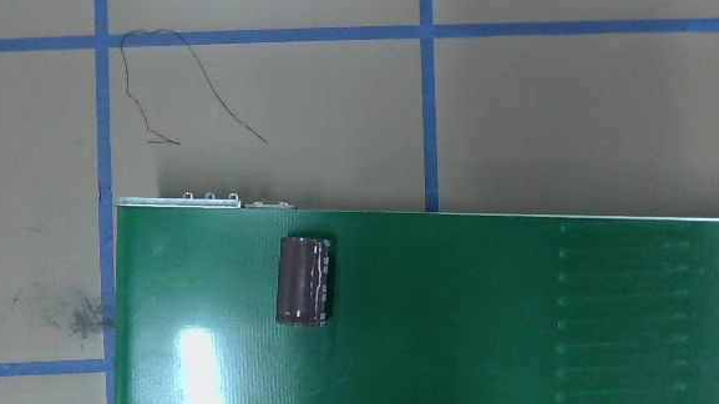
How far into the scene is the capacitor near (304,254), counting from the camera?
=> roughly 35.0 cm
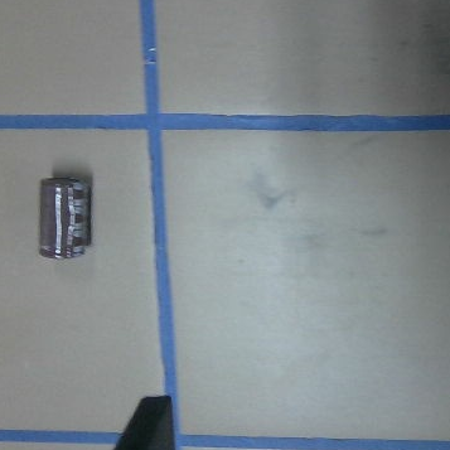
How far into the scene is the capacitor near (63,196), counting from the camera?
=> roughly 39.1 cm
